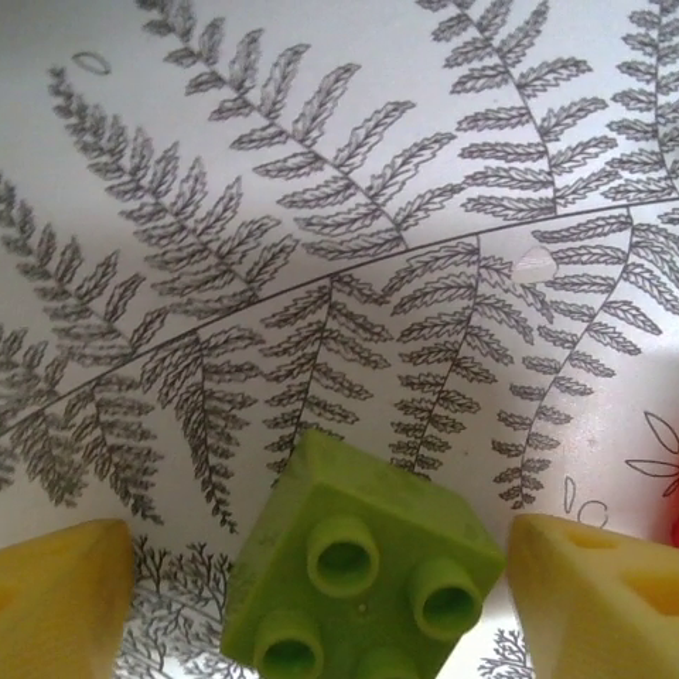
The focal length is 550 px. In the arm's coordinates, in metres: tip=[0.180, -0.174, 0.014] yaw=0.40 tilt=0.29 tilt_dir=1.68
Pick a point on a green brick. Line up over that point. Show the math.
Green brick: at (354, 572)
Spot straight below the gripper: (319, 542)
Offset right in the image ≈ 0.003 m
Offset up in the image ≈ 0.006 m (measured parallel to the ground, though from here the point appears below the landing spot)
Image right, in the arm's axes = (cos(yaw), sin(yaw)) = (cos(0.40), sin(0.40)) = (0.921, 0.389)
Image up, in the arm's axes = (-sin(yaw), cos(yaw)) = (-0.389, 0.921)
Move = offset right * image right + offset up * image up = 0.003 * (0.921, 0.389) + 0.006 * (-0.389, 0.921) = (0.000, 0.007) m
Goal = tip + move = (0.180, -0.174) + (0.000, 0.007) = (0.180, -0.167) m
Distance to move = sqrt(0.000^2 + 0.007^2) = 0.007 m
Already lined up (within 0.02 m)? 0.007 < 0.02, so yes
